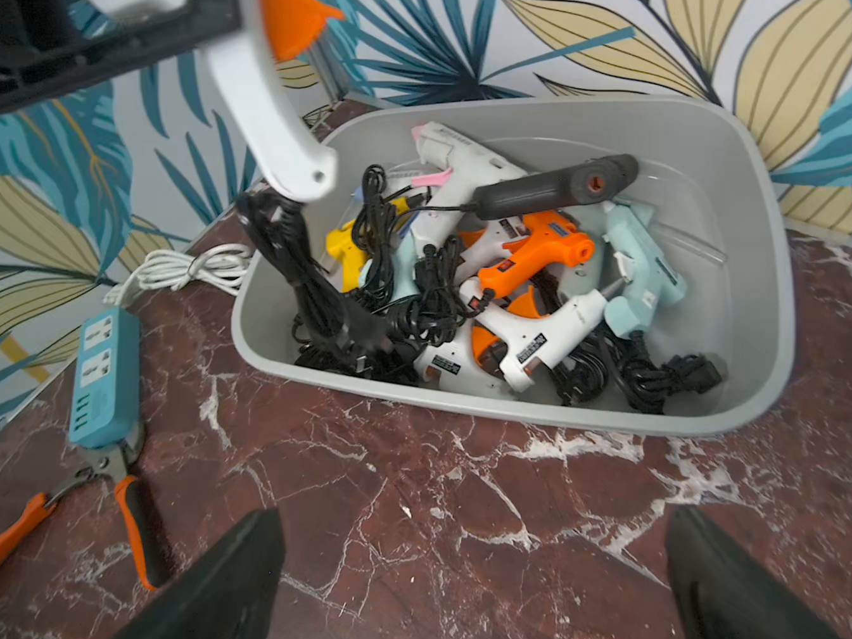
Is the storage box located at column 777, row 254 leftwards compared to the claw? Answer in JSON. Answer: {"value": false}
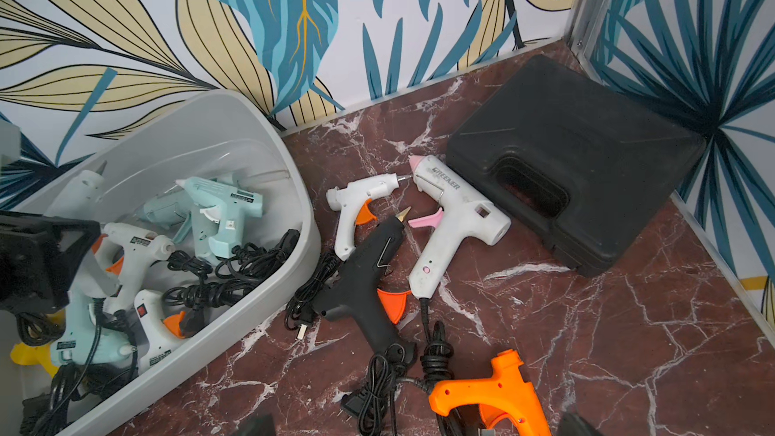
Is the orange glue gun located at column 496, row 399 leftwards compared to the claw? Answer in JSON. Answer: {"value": false}
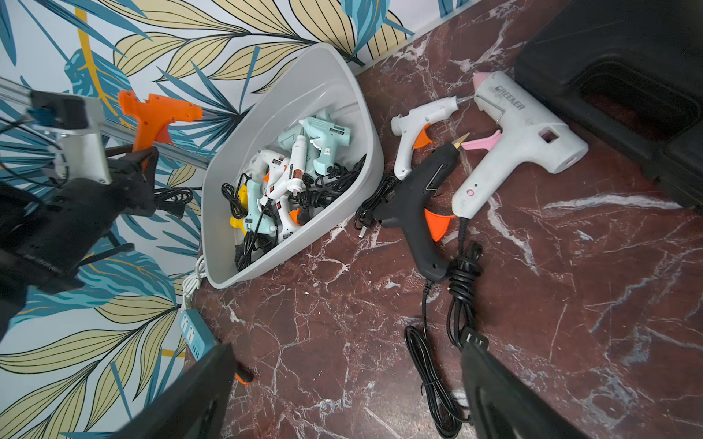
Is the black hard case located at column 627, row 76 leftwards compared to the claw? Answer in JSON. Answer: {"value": false}
